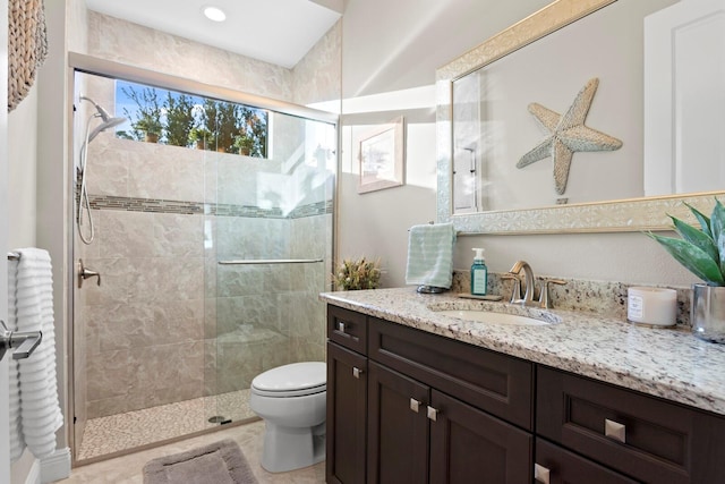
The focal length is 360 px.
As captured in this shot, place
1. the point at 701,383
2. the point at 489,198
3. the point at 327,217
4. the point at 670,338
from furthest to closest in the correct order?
the point at 327,217
the point at 489,198
the point at 670,338
the point at 701,383

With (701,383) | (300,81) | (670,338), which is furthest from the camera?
(300,81)

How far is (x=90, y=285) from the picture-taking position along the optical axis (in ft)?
7.96

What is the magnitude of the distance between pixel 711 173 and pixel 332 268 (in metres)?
1.96

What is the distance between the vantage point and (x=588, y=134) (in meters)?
1.16

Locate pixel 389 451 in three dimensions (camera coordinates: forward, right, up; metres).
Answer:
(1.20, 0.09, -0.69)

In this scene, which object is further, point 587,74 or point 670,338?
point 587,74

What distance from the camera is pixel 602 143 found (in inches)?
44.5

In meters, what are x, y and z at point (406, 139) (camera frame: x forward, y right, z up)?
(1.92, 0.23, 0.54)

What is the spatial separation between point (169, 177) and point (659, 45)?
2770 mm

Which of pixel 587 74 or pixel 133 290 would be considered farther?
pixel 133 290

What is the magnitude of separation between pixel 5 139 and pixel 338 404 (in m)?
1.31

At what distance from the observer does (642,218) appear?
3.37 feet

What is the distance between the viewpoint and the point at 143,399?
256 cm

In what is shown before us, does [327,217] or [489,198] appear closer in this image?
[489,198]

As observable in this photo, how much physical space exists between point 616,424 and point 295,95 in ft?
10.4

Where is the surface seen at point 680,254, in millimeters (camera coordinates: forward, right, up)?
(826, 725, -28)

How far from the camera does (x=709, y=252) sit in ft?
2.68

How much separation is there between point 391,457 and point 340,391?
0.35 meters

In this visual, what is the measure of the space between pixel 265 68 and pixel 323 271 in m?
1.85

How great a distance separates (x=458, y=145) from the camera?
1.61 meters

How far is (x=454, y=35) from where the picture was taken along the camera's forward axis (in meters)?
1.64

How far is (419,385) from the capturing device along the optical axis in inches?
41.9
